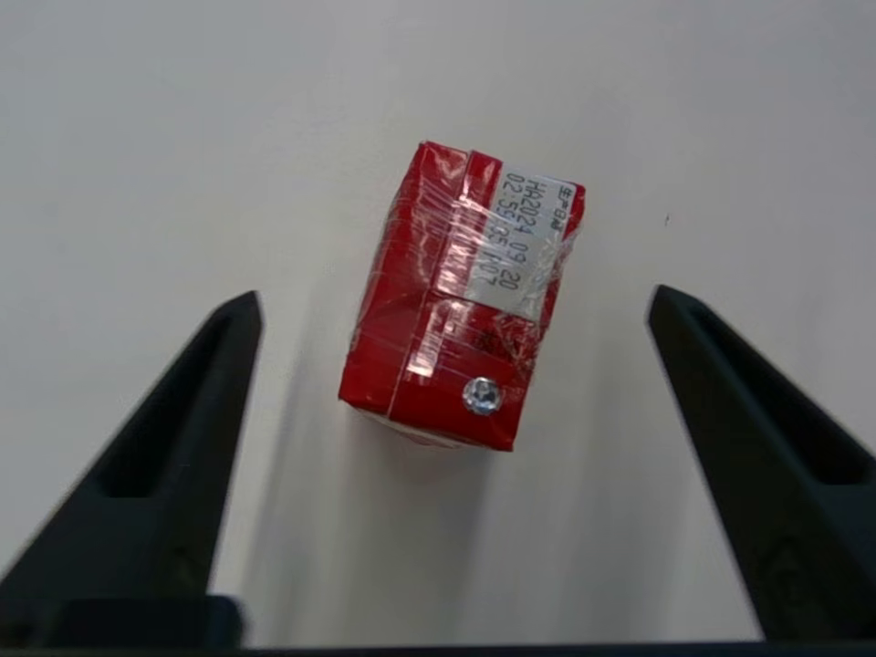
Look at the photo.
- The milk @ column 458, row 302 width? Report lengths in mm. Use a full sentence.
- The milk @ column 458, row 302 is approximately 31 mm in width.
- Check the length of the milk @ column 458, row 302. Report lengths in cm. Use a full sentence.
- In the real world, the longest dimension of the milk @ column 458, row 302 is about 4.9 cm.
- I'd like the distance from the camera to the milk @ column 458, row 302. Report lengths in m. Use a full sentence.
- In this image, the depth of the milk @ column 458, row 302 is roughly 0.097 m.
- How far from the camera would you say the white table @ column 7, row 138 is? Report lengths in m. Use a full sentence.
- Seen from the camera, the white table @ column 7, row 138 lies at a depth of 0.183 m.
